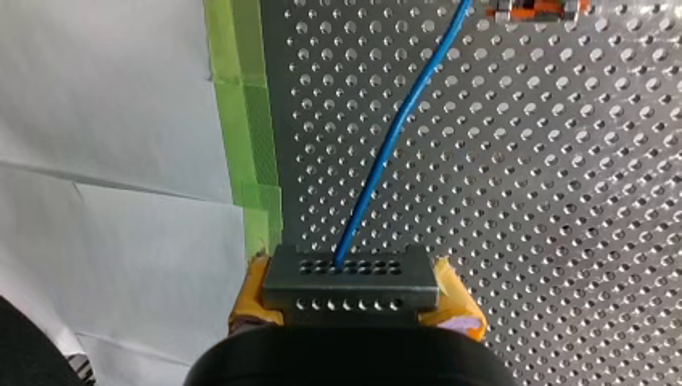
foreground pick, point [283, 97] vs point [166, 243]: Point [283, 97]
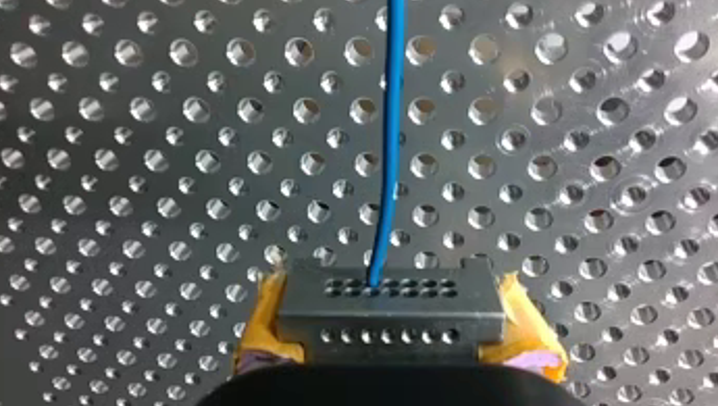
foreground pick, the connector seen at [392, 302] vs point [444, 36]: The connector seen at [392, 302]
